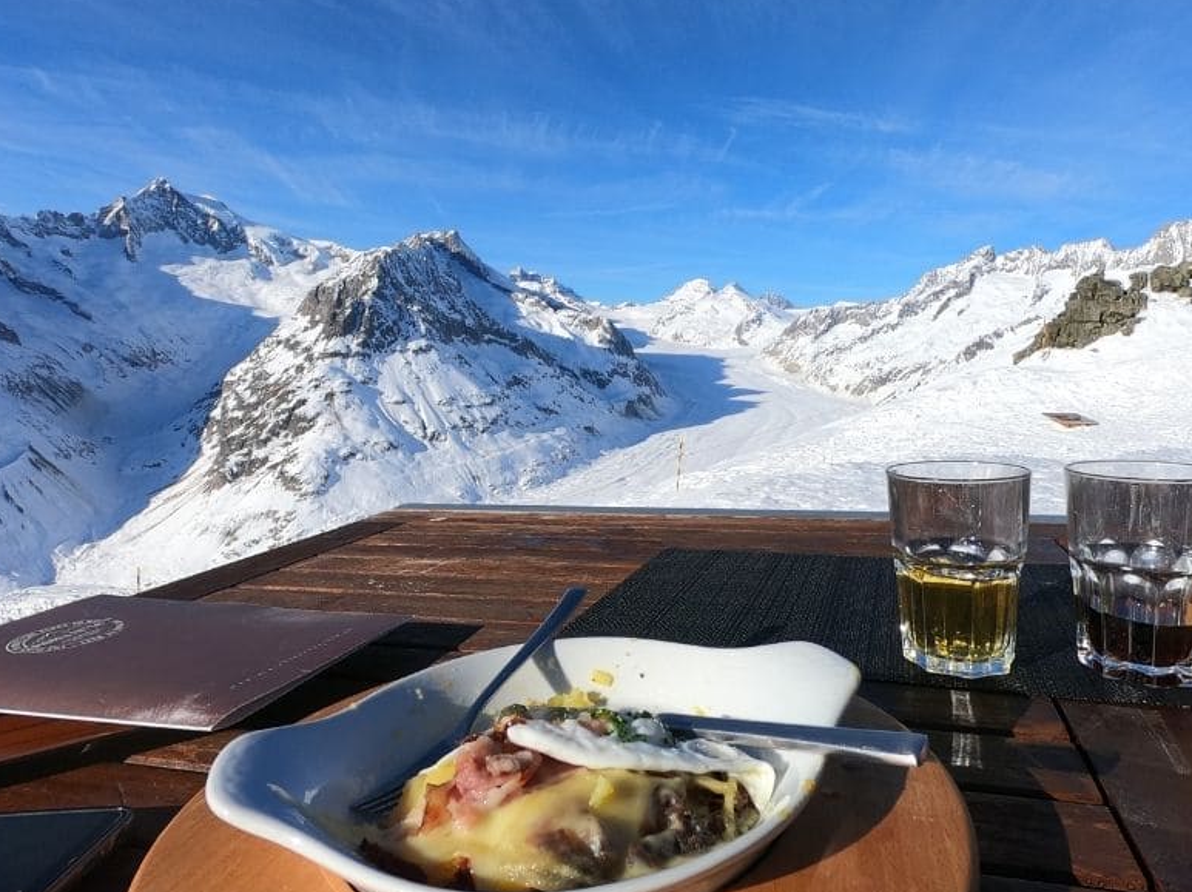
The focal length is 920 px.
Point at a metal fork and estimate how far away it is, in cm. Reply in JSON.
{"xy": [475, 709], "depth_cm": 40.5}
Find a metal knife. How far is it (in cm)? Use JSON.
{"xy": [802, 738], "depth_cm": 33.0}
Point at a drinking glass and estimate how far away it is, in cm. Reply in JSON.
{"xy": [1144, 564], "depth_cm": 50.5}
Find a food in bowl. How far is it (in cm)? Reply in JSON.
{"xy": [566, 801], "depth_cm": 30.3}
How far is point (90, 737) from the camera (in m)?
0.457
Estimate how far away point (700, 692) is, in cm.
40.6
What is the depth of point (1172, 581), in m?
0.501
